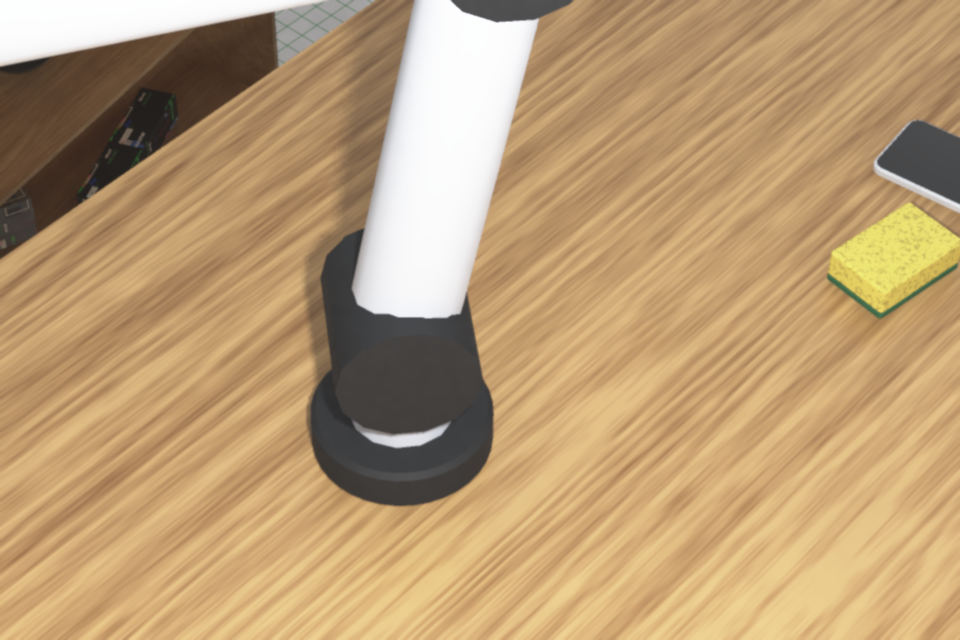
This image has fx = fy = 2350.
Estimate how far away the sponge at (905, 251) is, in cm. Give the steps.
Real size ≈ 9.2 cm
Edges: (845, 292), (942, 227)
Size in the image = √((942 − 845)² + (292 − 227)²) = 117 px
Depth = focal length × real size / size in the image = 2350 × 9.2 / 117 = 184.8 cm
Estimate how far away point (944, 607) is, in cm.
158.3
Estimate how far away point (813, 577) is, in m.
1.60
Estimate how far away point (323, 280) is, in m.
1.62
